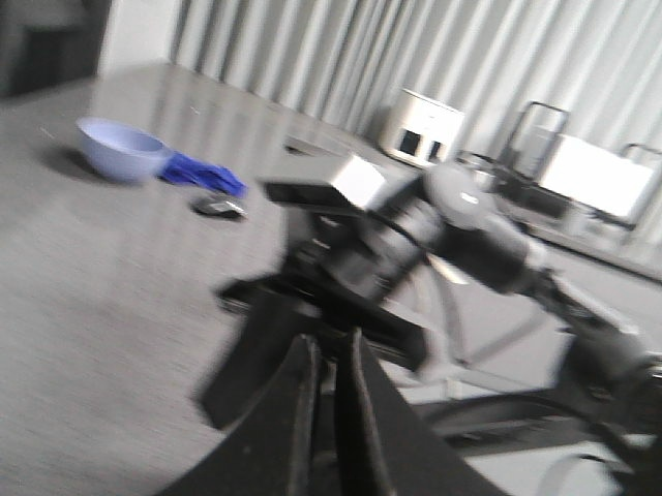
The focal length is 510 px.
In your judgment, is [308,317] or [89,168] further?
[89,168]

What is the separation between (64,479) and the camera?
1.219ft

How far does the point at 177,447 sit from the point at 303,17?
2209 millimetres

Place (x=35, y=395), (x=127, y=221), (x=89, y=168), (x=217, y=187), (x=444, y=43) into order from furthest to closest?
(x=444, y=43), (x=217, y=187), (x=89, y=168), (x=127, y=221), (x=35, y=395)

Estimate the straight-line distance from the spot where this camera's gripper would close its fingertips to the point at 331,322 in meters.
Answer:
0.186

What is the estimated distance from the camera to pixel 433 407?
0.431 meters

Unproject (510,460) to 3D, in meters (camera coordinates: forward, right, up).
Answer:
(0.589, 0.205, -0.267)

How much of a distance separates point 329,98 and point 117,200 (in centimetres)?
164.2

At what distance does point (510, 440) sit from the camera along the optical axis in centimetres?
44.6

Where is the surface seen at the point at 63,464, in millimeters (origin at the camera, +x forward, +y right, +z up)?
(382, -199, -176)

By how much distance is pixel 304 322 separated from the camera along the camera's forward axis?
29.5 cm

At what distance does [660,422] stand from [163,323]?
0.480 m

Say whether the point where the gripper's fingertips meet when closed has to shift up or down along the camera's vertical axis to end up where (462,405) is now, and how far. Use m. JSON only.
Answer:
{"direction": "down", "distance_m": 0.119}

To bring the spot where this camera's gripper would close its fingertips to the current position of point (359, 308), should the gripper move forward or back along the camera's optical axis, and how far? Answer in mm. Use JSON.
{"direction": "forward", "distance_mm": 179}

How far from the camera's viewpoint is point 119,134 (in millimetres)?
932

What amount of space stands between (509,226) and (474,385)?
0.386 meters

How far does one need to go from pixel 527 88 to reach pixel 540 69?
0.090m

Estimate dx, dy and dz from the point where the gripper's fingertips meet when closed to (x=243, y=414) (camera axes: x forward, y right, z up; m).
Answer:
(0.164, -0.048, -0.070)

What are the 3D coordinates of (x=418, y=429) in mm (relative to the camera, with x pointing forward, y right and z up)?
(78, 13, -31)

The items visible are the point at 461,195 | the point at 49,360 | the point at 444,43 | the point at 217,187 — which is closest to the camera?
the point at 461,195

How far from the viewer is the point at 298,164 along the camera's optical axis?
0.329 meters

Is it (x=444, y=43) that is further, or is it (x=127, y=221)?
(x=444, y=43)

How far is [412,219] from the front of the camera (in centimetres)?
35.2

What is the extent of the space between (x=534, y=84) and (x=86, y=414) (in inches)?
87.81

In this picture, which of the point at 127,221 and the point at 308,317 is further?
the point at 127,221

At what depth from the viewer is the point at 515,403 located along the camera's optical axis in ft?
1.479

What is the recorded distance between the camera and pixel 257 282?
0.353m
